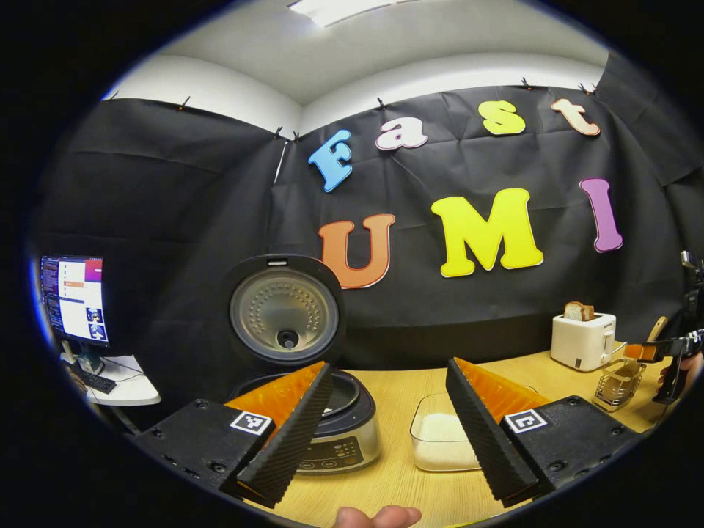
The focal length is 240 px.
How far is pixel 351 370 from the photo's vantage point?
79.7cm

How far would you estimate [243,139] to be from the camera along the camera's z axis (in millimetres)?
950

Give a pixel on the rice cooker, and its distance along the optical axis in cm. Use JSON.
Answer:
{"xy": [325, 432], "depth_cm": 19.3}

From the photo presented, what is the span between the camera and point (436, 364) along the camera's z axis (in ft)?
2.232

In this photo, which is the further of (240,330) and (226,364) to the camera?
(226,364)

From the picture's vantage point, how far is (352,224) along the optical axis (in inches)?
35.49

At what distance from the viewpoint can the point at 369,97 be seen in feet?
4.131

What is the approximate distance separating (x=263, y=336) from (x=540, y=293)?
0.743 m

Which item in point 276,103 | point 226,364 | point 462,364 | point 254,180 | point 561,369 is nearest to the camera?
point 462,364

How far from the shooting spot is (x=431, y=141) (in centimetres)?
76.3

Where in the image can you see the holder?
(618,380)

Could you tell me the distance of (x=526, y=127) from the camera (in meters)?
0.545

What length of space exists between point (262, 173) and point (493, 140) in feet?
3.494

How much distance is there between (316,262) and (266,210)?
833mm

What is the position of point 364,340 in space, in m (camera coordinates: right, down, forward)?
(0.038, 0.308, 0.782)

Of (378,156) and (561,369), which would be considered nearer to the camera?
(561,369)

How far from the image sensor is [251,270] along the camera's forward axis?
0.359 m

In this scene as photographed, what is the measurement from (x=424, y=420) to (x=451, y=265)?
526mm

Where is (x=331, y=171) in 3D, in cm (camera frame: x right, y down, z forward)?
(-10.7, -48.1, 99.3)
